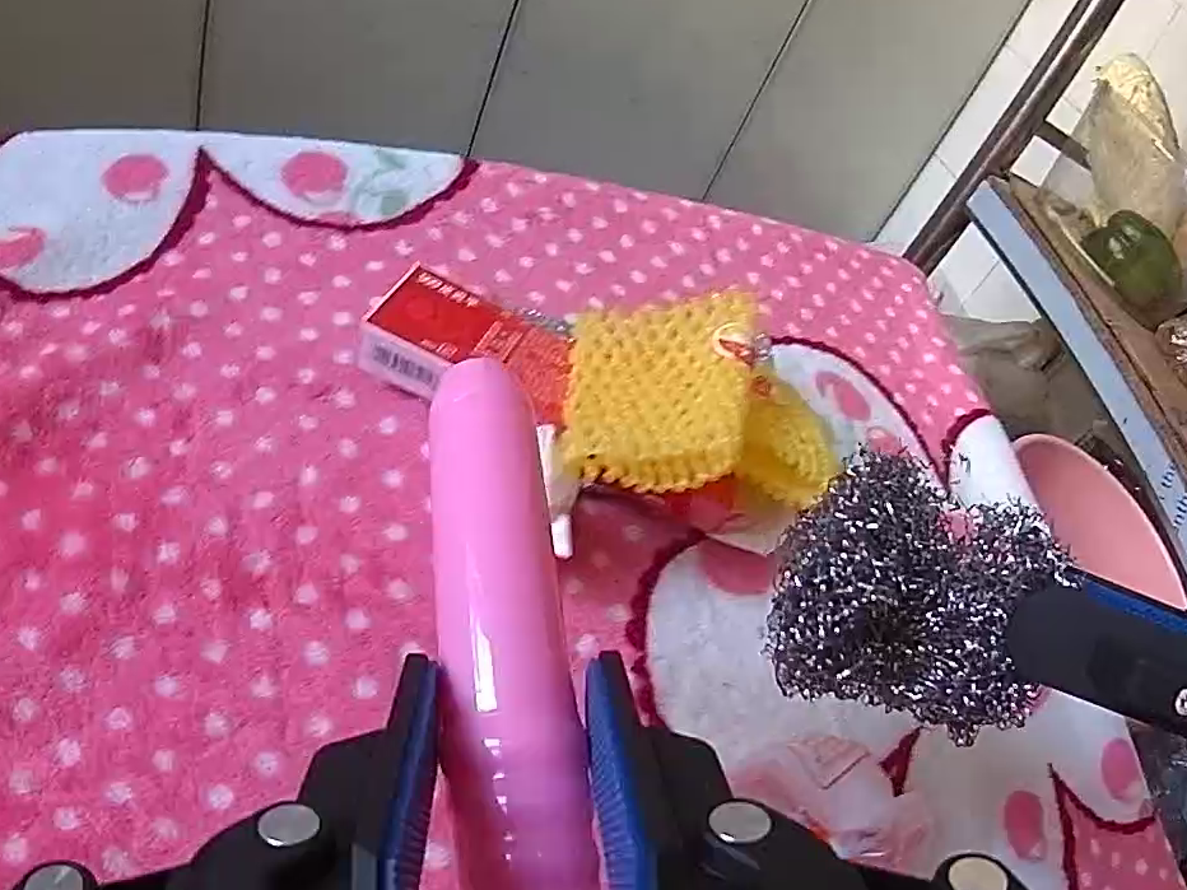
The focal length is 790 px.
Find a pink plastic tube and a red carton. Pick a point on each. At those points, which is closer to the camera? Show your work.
Pink plastic tube: at (511, 740), depth ≈ 11.2 cm
Red carton: at (427, 326), depth ≈ 25.9 cm
Compare the depths: 11.2 < 25.9
Answer: pink plastic tube
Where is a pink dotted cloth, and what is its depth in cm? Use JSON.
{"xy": [136, 568], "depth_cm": 21.1}
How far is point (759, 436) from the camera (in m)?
0.24
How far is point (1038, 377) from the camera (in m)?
0.73
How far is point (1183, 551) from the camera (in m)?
0.44
